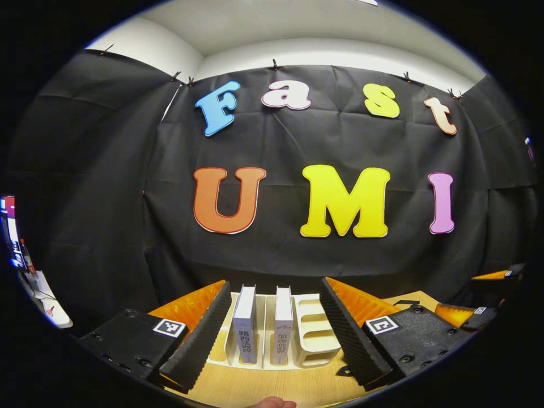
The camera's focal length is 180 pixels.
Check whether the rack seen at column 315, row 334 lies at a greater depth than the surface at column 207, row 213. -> No
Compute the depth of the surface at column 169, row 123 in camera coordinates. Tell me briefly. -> Its depth is about 64.9 cm.
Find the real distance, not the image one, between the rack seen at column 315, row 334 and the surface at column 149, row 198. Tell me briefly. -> Around 76.8 cm.
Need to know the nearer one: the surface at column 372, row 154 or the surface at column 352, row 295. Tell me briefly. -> The surface at column 352, row 295 is the nearer one.
